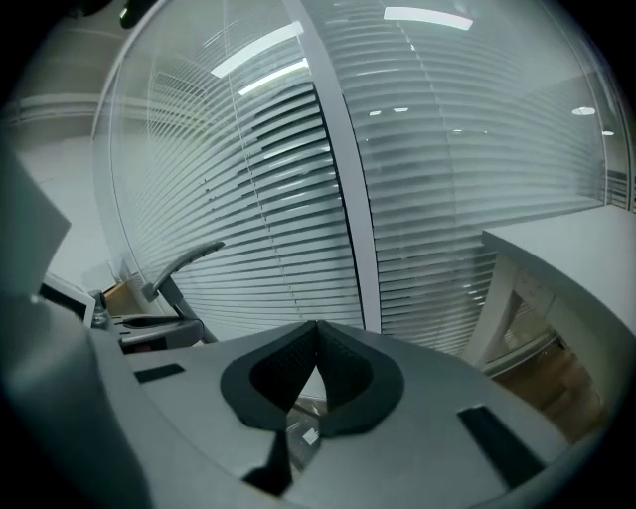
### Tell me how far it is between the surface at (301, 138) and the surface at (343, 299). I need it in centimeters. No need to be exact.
32 centimeters.

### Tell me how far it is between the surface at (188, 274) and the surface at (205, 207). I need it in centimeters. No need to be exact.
28 centimeters.

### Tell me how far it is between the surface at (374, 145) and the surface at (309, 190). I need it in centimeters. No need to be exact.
12 centimeters.

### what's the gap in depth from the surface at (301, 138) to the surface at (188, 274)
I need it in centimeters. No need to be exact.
21 centimeters.

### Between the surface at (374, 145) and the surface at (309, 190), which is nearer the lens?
The surface at (374, 145).

